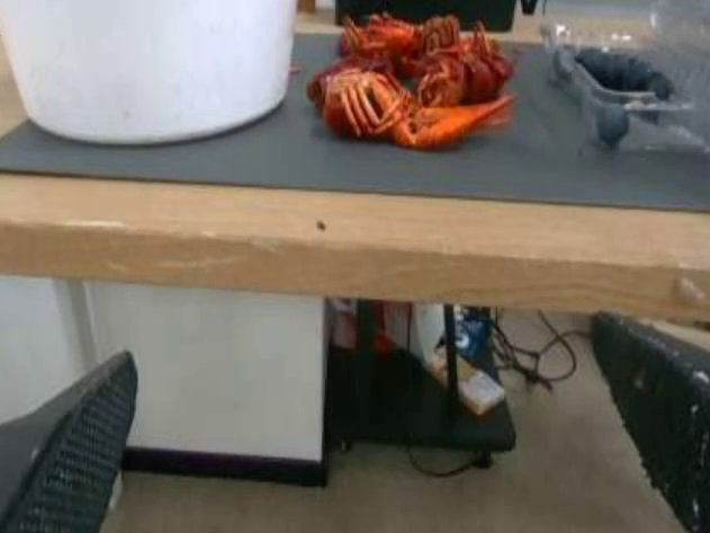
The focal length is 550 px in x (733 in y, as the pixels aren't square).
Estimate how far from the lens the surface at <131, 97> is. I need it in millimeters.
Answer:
326
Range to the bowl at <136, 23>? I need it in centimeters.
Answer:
30.6
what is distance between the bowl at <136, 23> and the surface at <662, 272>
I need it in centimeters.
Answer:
29.0
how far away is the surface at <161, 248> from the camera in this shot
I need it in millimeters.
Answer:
274
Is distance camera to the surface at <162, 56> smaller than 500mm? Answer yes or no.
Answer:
yes
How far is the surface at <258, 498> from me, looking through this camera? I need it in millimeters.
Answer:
1161
